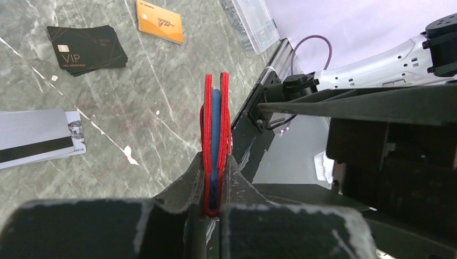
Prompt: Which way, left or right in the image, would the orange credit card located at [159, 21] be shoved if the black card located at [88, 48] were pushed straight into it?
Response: right

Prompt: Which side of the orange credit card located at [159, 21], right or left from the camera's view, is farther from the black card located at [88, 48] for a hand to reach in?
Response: right

